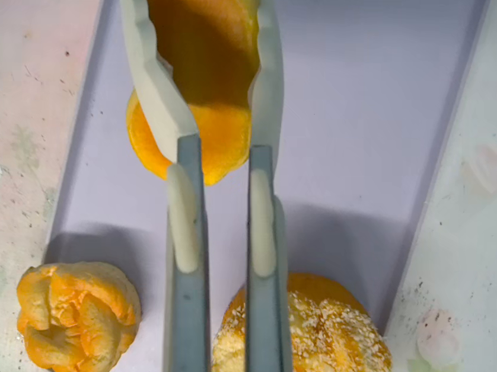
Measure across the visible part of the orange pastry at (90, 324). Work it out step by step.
Physical span ≈ 8.8 cm
Opposite edges: (17, 326), (138, 324)
Apparent span = √((138 − 17)² + (326 − 324)²) = 121 px
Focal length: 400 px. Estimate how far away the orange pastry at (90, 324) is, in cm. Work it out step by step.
Depth = focal length × physical span / apparent span = 400 × 8.8 / 121 = 29.1 cm
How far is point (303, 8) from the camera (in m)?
0.301
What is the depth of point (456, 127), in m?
0.306
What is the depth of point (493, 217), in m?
0.310
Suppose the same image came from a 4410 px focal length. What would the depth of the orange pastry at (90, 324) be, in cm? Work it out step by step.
Depth = focal length × physical span / apparent span = 4410 × 8.8 / 121 = 320.7 cm
